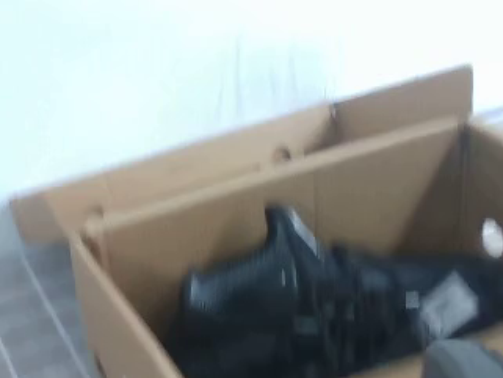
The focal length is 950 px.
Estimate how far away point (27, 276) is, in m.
0.817
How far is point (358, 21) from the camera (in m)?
0.874
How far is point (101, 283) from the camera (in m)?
0.577
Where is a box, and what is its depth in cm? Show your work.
Pixel: (49, 214)
Endpoints: (18, 224), (472, 85)
Span in pixels = √((472 - 18)² + (224 - 85)²) = 475 px
Real span ≈ 39.1 cm
Depth = focal length · real span / span in pixels = 950 · 39.1 / 475 = 78.2 cm
